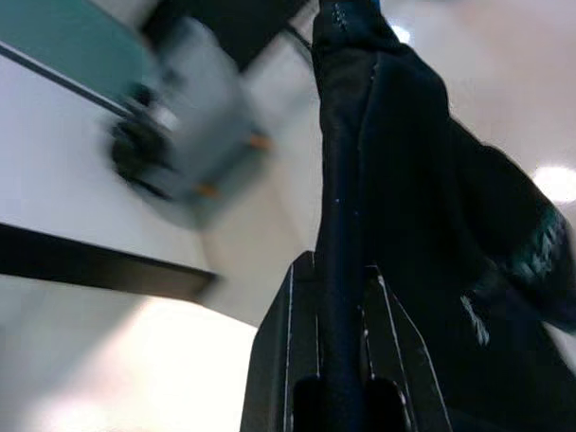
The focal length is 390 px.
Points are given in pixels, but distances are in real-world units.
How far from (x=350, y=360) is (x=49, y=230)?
3.468ft

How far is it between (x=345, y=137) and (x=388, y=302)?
0.046m

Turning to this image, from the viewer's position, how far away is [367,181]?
0.340 feet

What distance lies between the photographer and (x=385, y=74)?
0.139 m

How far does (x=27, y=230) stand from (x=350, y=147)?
103.5cm

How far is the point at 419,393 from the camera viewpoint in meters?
0.064

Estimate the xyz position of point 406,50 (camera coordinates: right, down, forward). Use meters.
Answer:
(0.052, -0.072, 0.166)

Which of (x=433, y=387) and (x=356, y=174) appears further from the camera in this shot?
(x=356, y=174)

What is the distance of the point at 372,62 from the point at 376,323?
0.111 metres

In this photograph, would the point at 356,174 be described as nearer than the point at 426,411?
No

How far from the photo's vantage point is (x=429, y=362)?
0.069 metres

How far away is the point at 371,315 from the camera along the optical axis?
78mm

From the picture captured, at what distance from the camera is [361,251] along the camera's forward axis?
0.088 m

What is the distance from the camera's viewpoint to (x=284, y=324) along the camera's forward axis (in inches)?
2.93

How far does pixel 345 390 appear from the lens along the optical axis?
0.067 m

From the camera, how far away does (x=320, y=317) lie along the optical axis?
0.075 metres

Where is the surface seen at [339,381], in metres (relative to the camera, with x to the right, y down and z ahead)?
(0.009, 0.029, 0.068)

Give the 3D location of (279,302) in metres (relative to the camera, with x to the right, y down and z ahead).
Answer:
(-0.002, 0.018, 0.080)
